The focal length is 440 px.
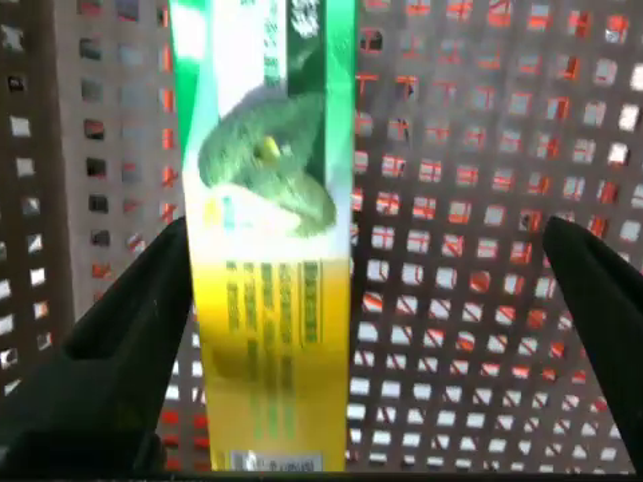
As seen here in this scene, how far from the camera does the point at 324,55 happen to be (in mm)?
81

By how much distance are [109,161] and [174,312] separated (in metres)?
0.066

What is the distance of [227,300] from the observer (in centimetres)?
9.6

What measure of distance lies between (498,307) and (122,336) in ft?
0.389

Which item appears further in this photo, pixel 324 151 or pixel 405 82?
pixel 405 82

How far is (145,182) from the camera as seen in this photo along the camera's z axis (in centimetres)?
14.2

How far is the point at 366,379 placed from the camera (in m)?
0.159

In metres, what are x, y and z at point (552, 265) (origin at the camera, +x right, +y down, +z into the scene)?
(0.064, 0.007, 0.117)

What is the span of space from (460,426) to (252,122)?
5.48 inches

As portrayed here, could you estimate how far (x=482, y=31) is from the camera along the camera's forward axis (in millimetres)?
123

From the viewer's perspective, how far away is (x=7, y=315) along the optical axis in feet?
0.442

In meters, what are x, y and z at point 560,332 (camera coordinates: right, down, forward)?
(0.085, 0.033, 0.151)

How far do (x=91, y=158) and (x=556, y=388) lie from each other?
0.179 metres

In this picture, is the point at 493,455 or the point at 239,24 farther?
the point at 493,455

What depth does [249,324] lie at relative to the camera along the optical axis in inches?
3.83

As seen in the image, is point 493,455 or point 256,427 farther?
point 493,455

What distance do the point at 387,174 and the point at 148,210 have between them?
7.8cm

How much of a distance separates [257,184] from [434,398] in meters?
0.114

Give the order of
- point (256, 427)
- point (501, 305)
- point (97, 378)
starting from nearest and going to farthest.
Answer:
point (97, 378) → point (256, 427) → point (501, 305)

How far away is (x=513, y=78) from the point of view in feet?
0.414

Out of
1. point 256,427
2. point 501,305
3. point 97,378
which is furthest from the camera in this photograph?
point 501,305

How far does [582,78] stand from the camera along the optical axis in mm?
125

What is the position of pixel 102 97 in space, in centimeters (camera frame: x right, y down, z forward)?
(-6.5, -4.3, 13.5)
